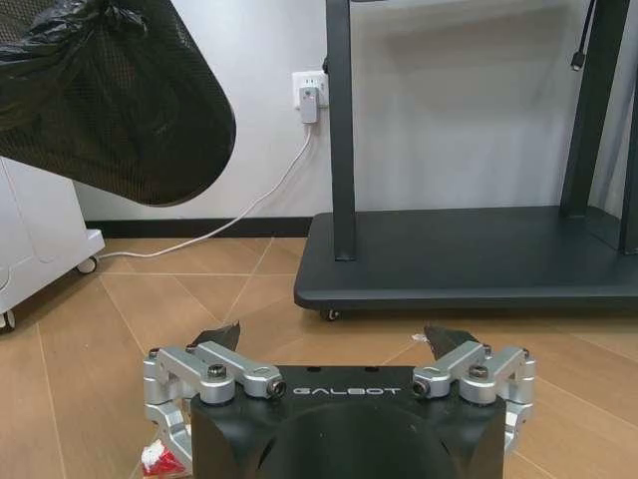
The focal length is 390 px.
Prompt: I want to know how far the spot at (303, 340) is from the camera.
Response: 67.6 centimetres

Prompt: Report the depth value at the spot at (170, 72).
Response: 34.2 centimetres

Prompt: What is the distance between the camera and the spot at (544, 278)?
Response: 65.0 centimetres

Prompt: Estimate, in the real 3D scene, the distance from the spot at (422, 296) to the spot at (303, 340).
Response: 21.5 centimetres

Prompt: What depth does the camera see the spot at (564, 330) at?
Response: 65.1 centimetres

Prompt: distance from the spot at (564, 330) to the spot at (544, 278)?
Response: 9.5 centimetres

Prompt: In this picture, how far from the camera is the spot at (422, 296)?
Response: 63.2 centimetres

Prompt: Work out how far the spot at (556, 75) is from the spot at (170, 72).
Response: 90.6 centimetres

